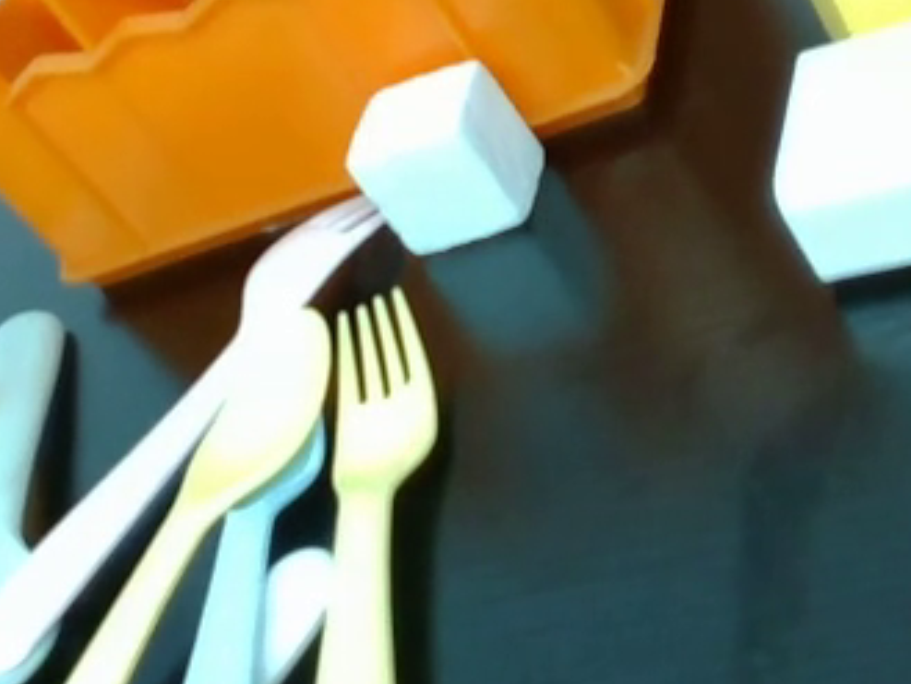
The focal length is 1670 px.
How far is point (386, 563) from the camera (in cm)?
34.8
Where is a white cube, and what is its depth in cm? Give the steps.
Pixel: (444, 156)
Endpoints: (394, 86), (497, 233)
Span in pixels = √((497 − 394)² + (233 − 86)²) = 179 px
Physical span ≈ 4.5 cm
Depth = focal length × physical span / span in pixels = 1670 × 4.5 / 179 = 42.0 cm
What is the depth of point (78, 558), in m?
0.408
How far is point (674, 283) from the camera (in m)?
0.373
